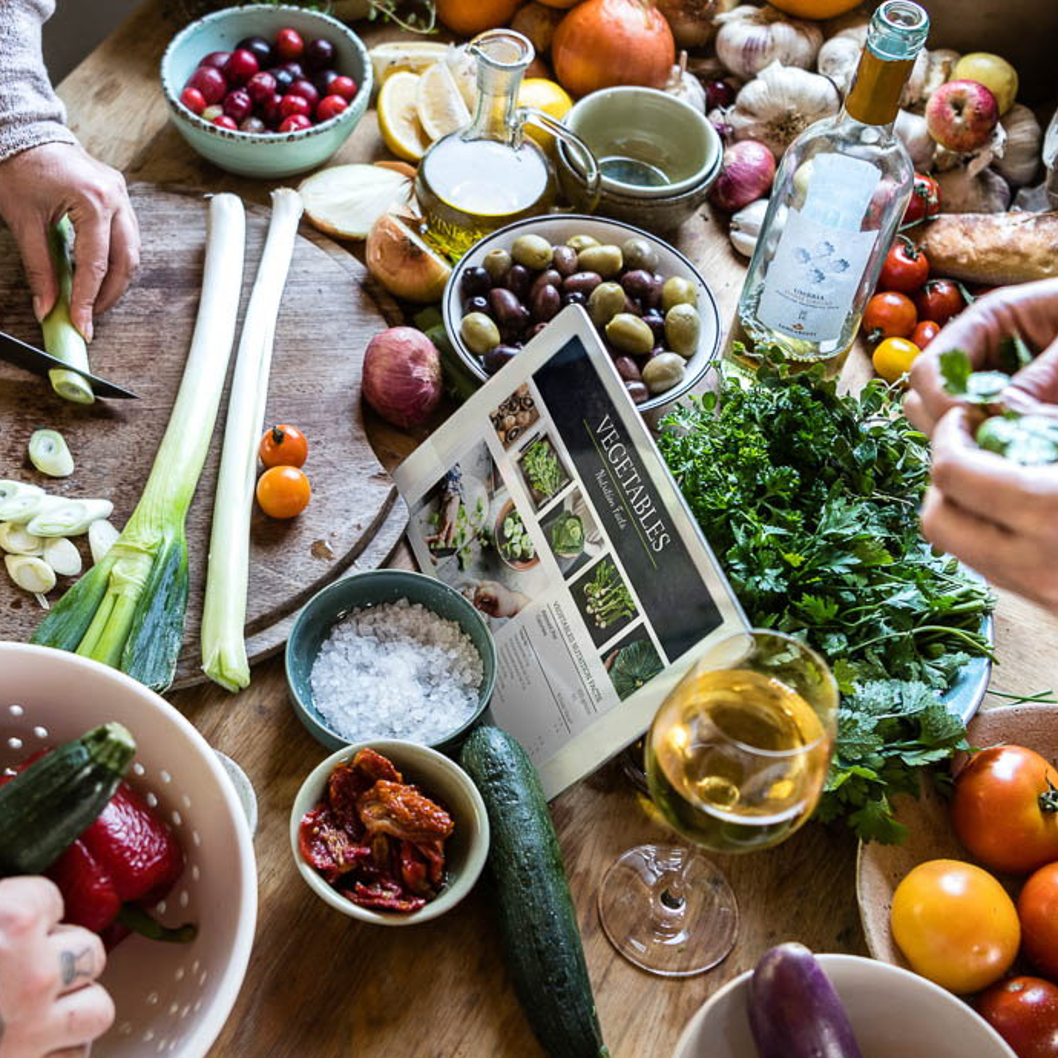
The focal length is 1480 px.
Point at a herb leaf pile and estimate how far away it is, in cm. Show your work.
Location: (836, 569)
Edges: (755, 377), (902, 833)
Size in pixels = √((902 − 755)² + (833 − 377)²) = 479 px
Actual size ≈ 29.1 cm
Distance from the camera = focal length × actual size ÷ size in pixels = 1480 × 29.1 ÷ 479 = 89.9 cm
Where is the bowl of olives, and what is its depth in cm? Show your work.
Location: (589, 281)
Edges: (450, 278), (718, 325)
Size in pixels = √((718 − 450)² + (325 − 278)²) = 272 px
Actual size ≈ 19.4 cm
Distance from the camera = focal length × actual size ÷ size in pixels = 1480 × 19.4 ÷ 272 = 105.6 cm
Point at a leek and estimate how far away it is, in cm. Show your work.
Location: (244, 456)
Edges: (215, 676), (284, 187)
Size in pixels = √((284 − 215)² + (676 − 187)²) = 494 px
Actual size ≈ 33.1 cm
Distance from the camera = focal length × actual size ÷ size in pixels = 1480 × 33.1 ÷ 494 = 99.2 cm
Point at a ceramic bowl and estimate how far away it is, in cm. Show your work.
Location: (601, 233)
Edges: (454, 270), (718, 315)
Size in pixels = √((718 − 454)² + (315 − 270)²) = 268 px
Actual size ≈ 19.6 cm
Distance from the camera = focal length × actual size ÷ size in pixels = 1480 × 19.6 ÷ 268 = 108.2 cm
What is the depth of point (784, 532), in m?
0.89
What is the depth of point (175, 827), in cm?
78.2
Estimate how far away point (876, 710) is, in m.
0.85
